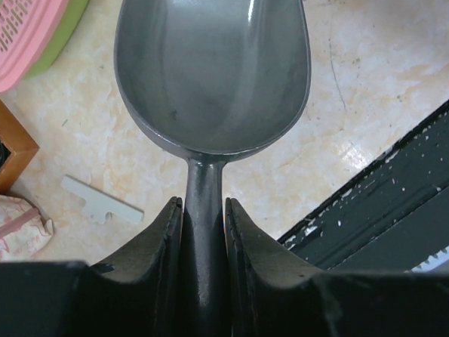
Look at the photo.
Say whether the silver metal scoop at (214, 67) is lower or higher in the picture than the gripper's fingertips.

higher

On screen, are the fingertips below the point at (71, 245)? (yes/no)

no

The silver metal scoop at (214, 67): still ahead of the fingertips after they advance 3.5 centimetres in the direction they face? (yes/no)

yes

